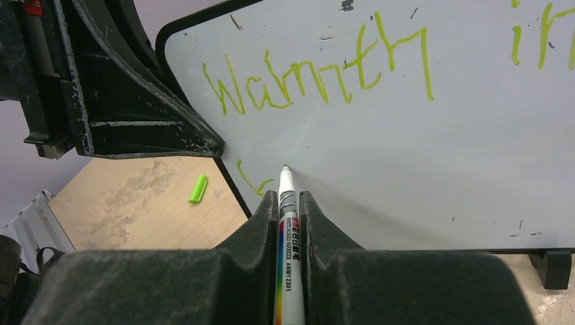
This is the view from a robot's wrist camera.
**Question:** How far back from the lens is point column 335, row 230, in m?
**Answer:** 0.100

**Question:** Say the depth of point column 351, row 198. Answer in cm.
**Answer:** 21.1

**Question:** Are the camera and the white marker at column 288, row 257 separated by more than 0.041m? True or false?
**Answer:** true

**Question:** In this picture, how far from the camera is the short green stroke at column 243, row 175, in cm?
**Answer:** 22.4

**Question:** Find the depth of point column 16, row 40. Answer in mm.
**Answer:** 137

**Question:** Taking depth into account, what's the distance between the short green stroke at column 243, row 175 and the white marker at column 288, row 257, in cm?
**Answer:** 13.2

